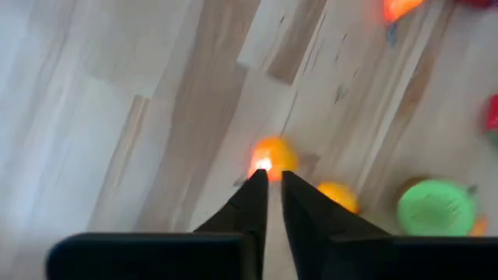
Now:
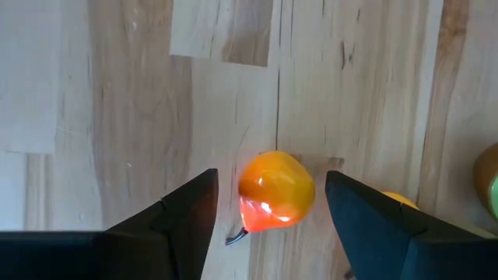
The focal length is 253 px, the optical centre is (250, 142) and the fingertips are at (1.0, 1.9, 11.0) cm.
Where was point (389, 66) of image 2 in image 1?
[365, 109]
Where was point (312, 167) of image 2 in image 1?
[299, 156]
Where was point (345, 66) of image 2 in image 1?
[338, 100]
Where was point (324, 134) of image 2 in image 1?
[312, 138]
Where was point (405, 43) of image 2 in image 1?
[379, 98]
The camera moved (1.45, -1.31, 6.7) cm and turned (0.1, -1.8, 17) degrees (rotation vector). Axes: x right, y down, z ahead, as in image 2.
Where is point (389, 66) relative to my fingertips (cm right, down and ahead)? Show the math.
Same point in image 1: (365, 109)
Lens distortion: small
With the camera's turn undone = (365, 109) rotated by (-0.1, 1.8, -17) degrees = (360, 75)
Disparity in x = 360 - 389 = -29 px
Pixels from centre = 360 - 250 = 110 px
Depth = (focal length * move right - pixels from centre * move ahead) / disparity = (253 * 1.45 - 110 * 6.7) / (-29) = (366.85 - 737) / (-29) = -370.15 / (-29) = 12.8 cm
Right of the camera = (x - centre x) * depth / focal length = (389 - 250) * 12.8 / 253 = 7.0 cm
Down from the camera = (y - centre y) * depth / focal length = (66 - 142) * 12.8 / 253 = -3.8 cm
From the fingertips = (right, down, depth) - fingertips = (7.0, -3.8, 12.8) - (1.0, 1.9, 11.0) = (6.0, -5.7, 1.8) cm
Between the fingers? no
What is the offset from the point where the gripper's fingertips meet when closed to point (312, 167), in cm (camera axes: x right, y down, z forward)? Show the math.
Same point in image 1: (299, 156)
Lens distortion: small
With the camera's turn undone = (299, 156) rotated by (-0.1, 1.8, -17) degrees = (309, 140)
Disparity in y = 140 - 167 = -27 px
Pixels from centre = 140 - 142 = -2 px
Depth = (focal length * move down - pixels from centre * move ahead) / disparity = (253 * (-1.31) - (-2) * 6.7) / (-27) = (-331.43 - (-13.4)) / (-27) = -318.03 / (-27) = 11.8 cm
Right of the camera = (x - centre x) * depth / focal length = (312 - 250) * 11.8 / 253 = 2.9 cm
Down from the camera = (y - centre y) * depth / focal length = (167 - 142) * 11.8 / 253 = 1.2 cm
From the fingertips = (right, down, depth) - fingertips = (2.9, 1.2, 11.8) - (1.0, 1.9, 11.0) = (1.9, -0.7, 0.8) cm
Between the fingers? maybe
